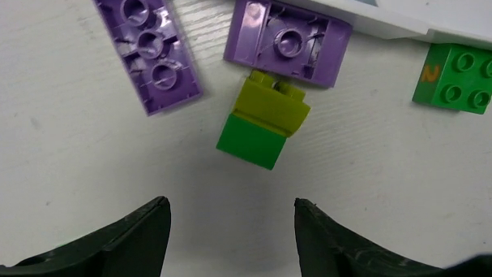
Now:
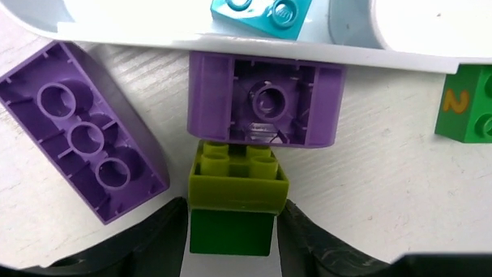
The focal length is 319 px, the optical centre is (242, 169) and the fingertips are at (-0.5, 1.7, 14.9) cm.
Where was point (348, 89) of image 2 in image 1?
[350, 49]
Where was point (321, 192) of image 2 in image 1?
[315, 132]
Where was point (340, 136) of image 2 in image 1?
[338, 88]
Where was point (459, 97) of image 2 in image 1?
[433, 70]
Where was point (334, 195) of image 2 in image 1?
[325, 137]
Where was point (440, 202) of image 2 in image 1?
[409, 160]
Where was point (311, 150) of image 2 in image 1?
[315, 93]
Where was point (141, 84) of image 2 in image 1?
[193, 16]
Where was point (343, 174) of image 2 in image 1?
[335, 120]
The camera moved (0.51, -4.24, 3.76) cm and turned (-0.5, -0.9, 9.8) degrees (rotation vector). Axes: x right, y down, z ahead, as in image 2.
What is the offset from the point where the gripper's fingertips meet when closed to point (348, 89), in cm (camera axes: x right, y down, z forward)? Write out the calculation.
In image 1: (350, 49)
Lens distortion: small
With the camera's turn undone = (350, 49) rotated by (0.5, 0.9, -9.8) degrees = (334, 28)
Shift in y = 28 - 89 = -61 px
Pixels from centre = 28 - 169 = -141 px
Depth = (focal length * move down - pixels from centre * move ahead) / shift = (319 * (-4.24) - (-141) * 3.76) / (-61) = (-1352.56 - (-530.16)) / (-61) = -822.4 / (-61) = 13.5 cm
Right of the camera = (x - centre x) * depth / focal length = (348 - 242) * 13.5 / 319 = 4.5 cm
Down from the camera = (y - centre y) * depth / focal length = (89 - 169) * 13.5 / 319 = -3.4 cm
From the fingertips = (right, down, depth) - fingertips = (4.5, -3.4, 13.5) - (-0.5, 1.7, 14.9) = (5.0, -5.1, -1.4) cm
Would the fingertips close on that exact spot? no
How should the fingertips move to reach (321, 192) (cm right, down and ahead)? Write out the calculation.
In image 1: (315, 132)
Lens distortion: small
With the camera's turn undone = (315, 132) rotated by (0.5, 0.9, -9.8) degrees = (313, 117)
Shift in y = 117 - 192 = -75 px
Pixels from centre = 117 - 169 = -52 px
Depth = (focal length * move down - pixels from centre * move ahead) / shift = (319 * (-4.24) - (-52) * 3.76) / (-75) = (-1352.56 - (-195.52)) / (-75) = -1157.04 / (-75) = 15.4 cm
Right of the camera = (x - centre x) * depth / focal length = (321 - 242) * 15.4 / 319 = 3.8 cm
Down from the camera = (y - centre y) * depth / focal length = (192 - 169) * 15.4 / 319 = 1.1 cm
From the fingertips = (right, down, depth) - fingertips = (3.8, 1.1, 15.4) - (-0.5, 1.7, 14.9) = (4.3, -0.6, 0.5) cm
Would the fingertips close on that exact spot? maybe
